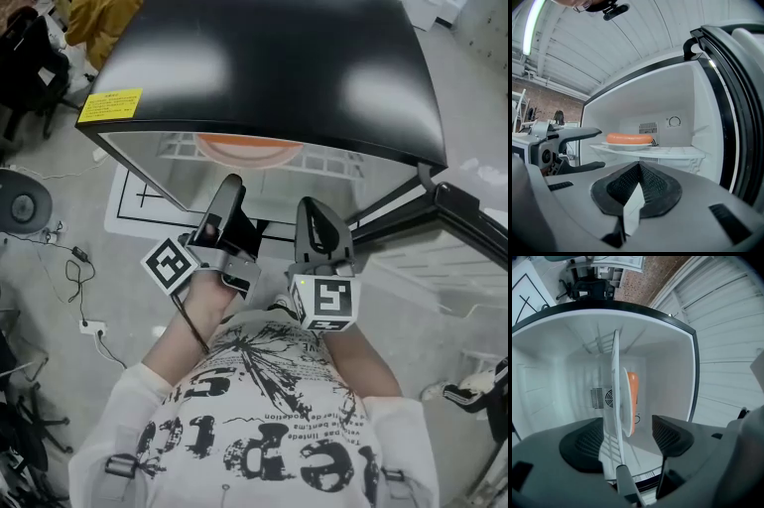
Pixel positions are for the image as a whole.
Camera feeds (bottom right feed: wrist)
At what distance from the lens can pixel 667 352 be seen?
7.62 inches

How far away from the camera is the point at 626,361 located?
28.5cm

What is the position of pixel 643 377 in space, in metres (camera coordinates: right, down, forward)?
(0.022, -0.020, 0.316)

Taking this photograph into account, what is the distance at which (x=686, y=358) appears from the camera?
151 mm

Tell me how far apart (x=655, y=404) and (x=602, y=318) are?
0.922ft

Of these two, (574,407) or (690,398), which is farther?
(574,407)

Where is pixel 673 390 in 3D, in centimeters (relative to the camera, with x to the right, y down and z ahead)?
(9.5, 2.3, 19.4)

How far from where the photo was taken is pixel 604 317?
0.077 metres

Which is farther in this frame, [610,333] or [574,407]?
[574,407]

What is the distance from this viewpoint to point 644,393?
0.325 metres

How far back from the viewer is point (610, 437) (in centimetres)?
25.8

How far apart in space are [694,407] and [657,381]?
0.138 metres

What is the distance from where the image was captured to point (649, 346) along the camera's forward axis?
0.636 ft

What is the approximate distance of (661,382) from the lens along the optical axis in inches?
9.27

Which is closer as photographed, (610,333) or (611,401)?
(610,333)

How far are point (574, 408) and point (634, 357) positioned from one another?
0.326m

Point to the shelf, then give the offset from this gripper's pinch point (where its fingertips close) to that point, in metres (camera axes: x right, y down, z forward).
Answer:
[615,379], offset (-0.030, -0.057, 0.010)

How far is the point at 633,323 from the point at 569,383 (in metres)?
0.295
